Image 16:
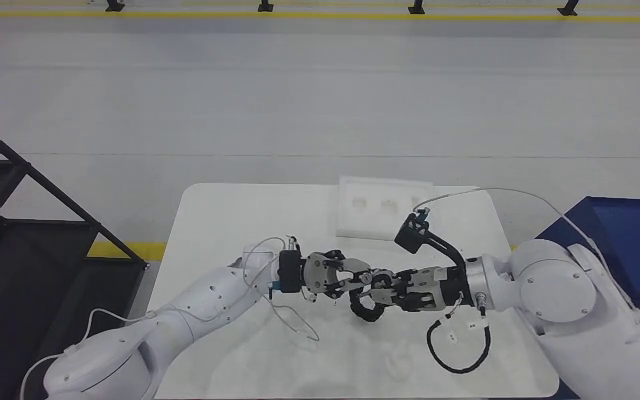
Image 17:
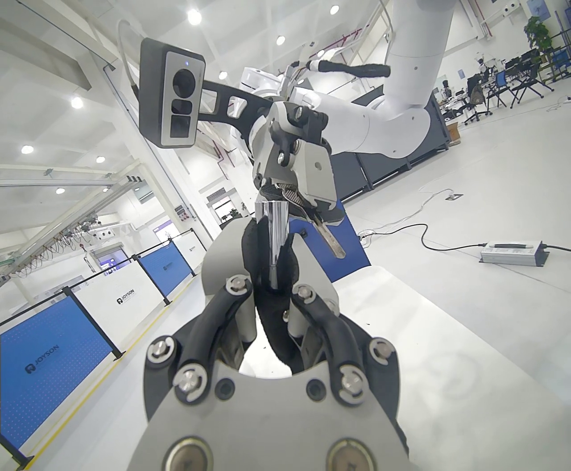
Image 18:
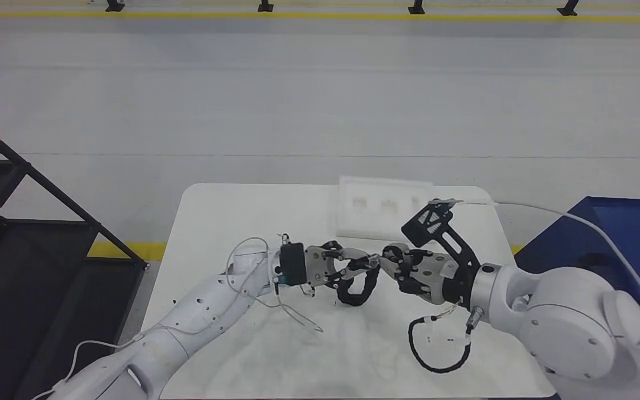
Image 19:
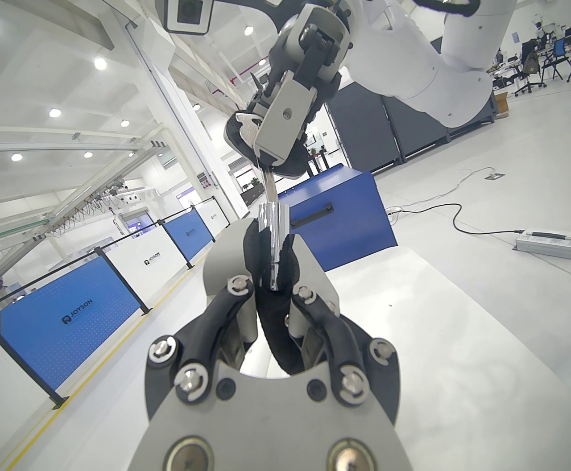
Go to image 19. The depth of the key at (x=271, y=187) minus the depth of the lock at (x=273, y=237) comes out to two centimetres.
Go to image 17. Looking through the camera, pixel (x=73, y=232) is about six hundred thirty-one centimetres away.
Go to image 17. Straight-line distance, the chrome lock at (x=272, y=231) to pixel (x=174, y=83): thirteen centimetres.
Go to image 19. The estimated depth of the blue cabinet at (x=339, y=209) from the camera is sixty-four centimetres.
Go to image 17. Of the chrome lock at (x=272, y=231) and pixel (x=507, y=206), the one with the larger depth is pixel (x=507, y=206).
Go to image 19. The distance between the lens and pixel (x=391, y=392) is six centimetres.
